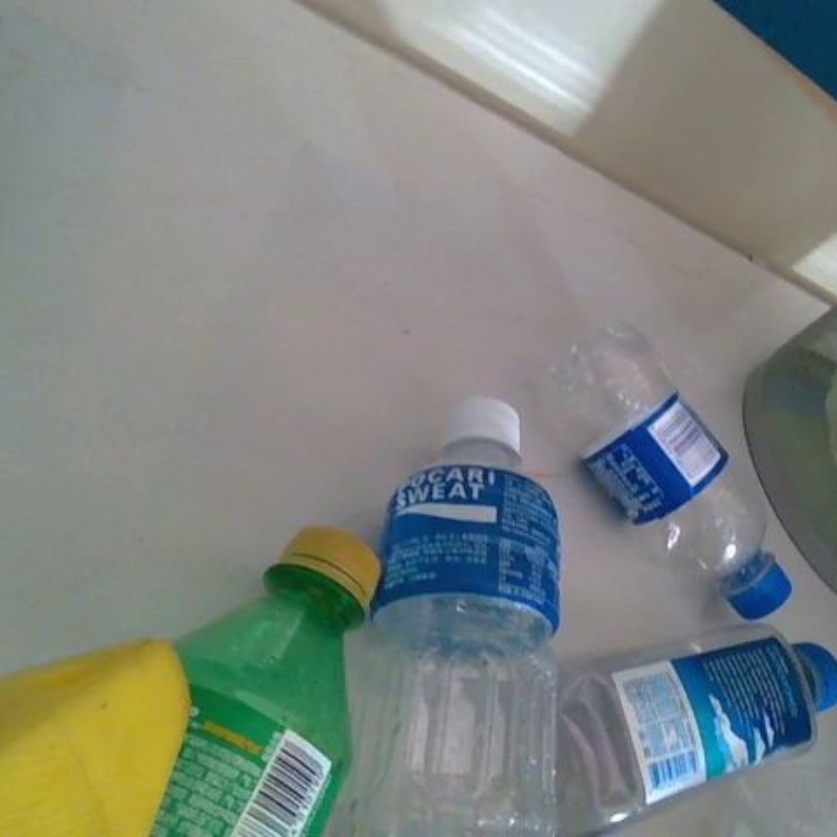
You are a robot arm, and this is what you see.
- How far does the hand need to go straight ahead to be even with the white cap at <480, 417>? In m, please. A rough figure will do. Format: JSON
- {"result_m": 0.17}
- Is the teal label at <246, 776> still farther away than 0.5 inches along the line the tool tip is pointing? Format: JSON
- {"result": true}
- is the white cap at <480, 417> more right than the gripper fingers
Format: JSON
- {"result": false}
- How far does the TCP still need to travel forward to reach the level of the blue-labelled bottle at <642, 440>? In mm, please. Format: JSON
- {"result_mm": 204}
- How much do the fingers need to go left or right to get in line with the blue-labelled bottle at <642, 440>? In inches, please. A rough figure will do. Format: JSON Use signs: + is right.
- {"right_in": 2}
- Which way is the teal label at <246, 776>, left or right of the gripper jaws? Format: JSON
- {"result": "left"}
